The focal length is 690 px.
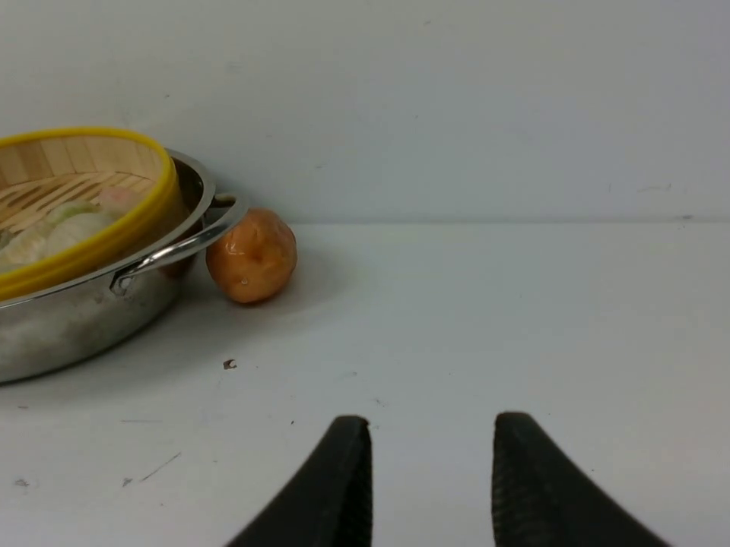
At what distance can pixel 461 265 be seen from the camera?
0.541m

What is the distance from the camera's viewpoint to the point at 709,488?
32.4 centimetres

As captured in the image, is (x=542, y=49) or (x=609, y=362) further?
(x=542, y=49)

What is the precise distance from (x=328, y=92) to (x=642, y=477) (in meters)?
0.385

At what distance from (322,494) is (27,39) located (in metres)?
0.608

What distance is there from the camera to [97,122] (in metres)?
0.623

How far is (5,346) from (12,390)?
0.047m

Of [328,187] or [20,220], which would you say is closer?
[20,220]

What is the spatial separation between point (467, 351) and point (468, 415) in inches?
2.46

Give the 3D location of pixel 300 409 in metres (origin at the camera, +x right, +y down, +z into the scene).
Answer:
(-0.037, 0.079, 0.403)

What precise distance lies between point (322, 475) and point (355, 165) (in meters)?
0.529

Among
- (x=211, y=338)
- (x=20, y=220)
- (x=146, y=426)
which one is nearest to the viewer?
(x=146, y=426)

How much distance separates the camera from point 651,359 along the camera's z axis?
1.358ft

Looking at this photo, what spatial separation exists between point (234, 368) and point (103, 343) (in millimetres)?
88

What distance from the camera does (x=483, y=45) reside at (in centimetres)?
53.2

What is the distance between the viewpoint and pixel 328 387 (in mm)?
420

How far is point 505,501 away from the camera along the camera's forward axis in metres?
0.102

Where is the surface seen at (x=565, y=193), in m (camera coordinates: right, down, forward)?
(0.174, -0.070, 0.590)

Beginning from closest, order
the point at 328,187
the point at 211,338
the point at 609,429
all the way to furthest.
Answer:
the point at 609,429 < the point at 211,338 < the point at 328,187

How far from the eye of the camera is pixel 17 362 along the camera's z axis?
43.0 cm

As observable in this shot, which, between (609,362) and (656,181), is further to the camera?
(656,181)

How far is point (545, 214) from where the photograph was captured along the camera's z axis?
1.979 feet

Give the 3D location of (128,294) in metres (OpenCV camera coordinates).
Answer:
(-0.148, 0.013, 0.445)
